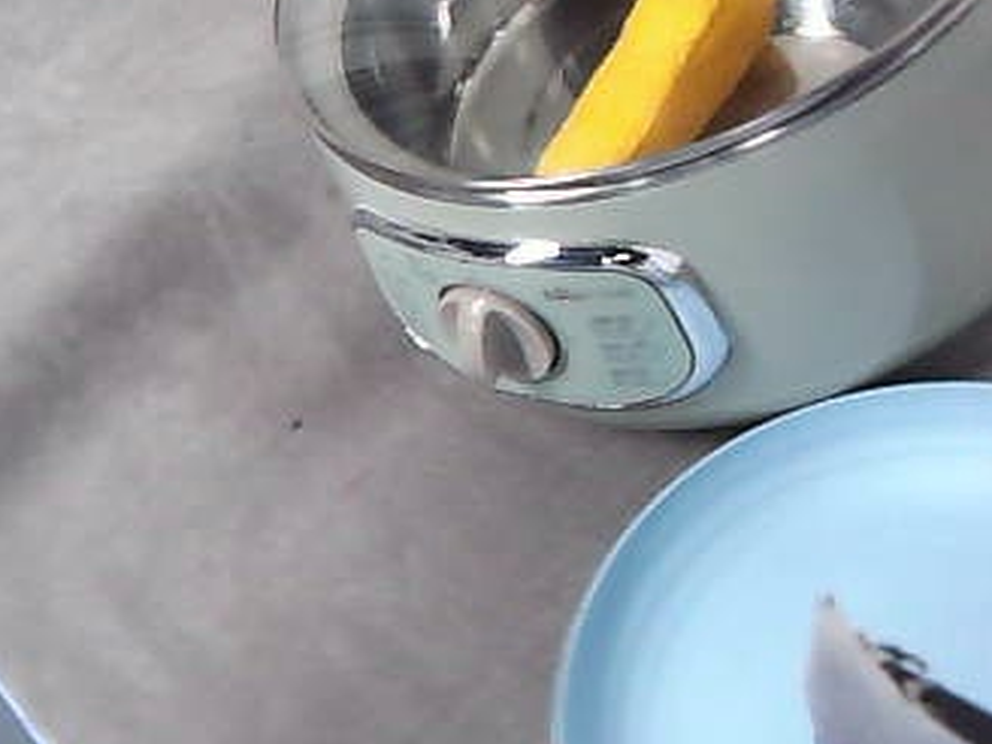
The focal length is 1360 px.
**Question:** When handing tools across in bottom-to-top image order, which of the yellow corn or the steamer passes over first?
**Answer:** the steamer

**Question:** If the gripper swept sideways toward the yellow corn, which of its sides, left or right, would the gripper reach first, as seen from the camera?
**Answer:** left

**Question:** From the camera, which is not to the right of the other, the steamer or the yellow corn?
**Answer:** the yellow corn

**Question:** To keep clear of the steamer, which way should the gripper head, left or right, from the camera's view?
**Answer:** left

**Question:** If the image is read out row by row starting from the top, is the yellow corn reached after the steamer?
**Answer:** no

